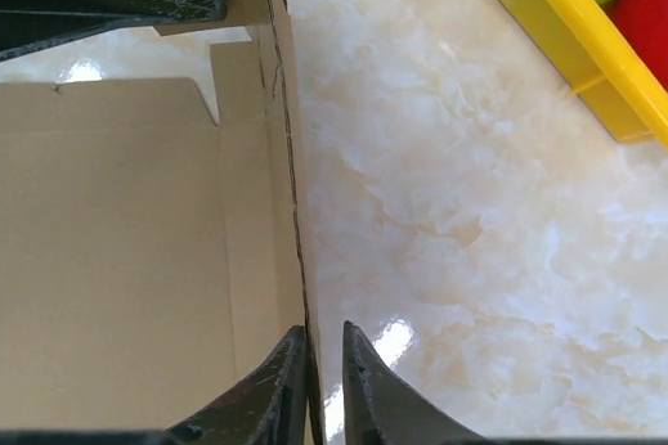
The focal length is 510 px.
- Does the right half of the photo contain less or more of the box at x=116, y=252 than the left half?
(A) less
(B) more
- A
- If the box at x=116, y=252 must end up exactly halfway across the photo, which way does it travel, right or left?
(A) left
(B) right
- B
